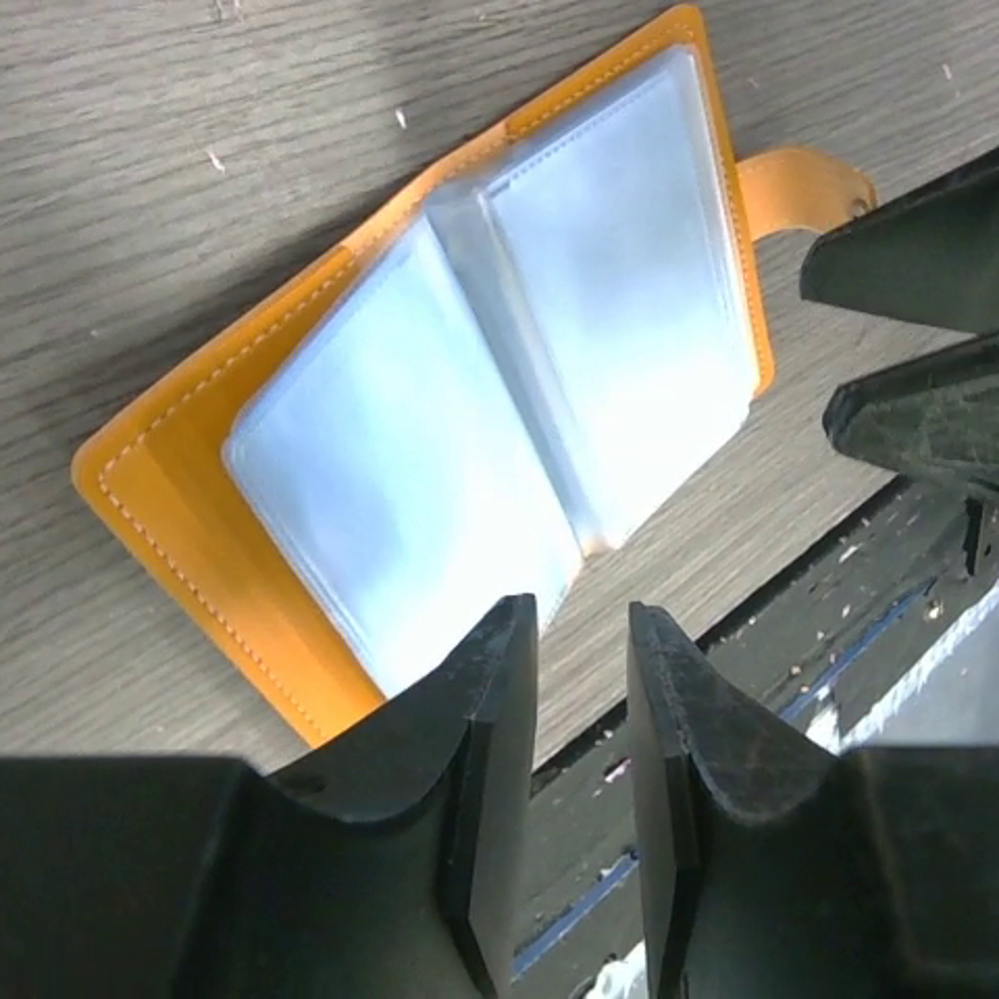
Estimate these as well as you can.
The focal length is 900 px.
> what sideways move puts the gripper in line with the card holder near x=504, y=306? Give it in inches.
left: 0.5
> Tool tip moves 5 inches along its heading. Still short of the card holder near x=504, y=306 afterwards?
nope
